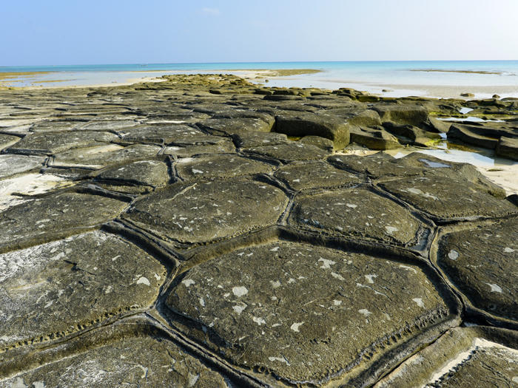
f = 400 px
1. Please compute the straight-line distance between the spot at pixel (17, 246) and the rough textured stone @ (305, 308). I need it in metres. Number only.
1.58
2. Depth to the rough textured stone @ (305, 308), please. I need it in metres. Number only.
1.82
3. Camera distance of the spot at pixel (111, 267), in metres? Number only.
2.01
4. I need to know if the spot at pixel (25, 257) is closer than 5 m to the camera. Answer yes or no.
yes
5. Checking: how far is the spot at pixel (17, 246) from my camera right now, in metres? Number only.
2.15
